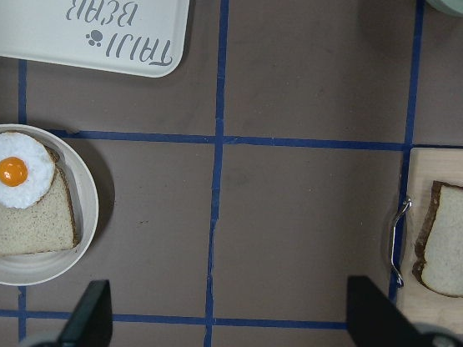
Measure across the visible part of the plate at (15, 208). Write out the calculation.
Real size ≈ 19.8 cm
Opposite edges: (15, 124), (15, 284)
Size in the image = 284 − 124 = 160 px
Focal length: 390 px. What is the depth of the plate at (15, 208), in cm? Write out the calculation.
Depth = focal length × real size / size in the image = 390 × 19.8 / 160 = 48.3 cm
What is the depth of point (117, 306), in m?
0.507
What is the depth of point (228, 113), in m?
0.482
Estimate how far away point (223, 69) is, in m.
0.477
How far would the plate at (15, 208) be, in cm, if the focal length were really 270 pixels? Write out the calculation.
Depth = focal length × real size / size in the image = 270 × 19.8 / 160 = 33.4 cm
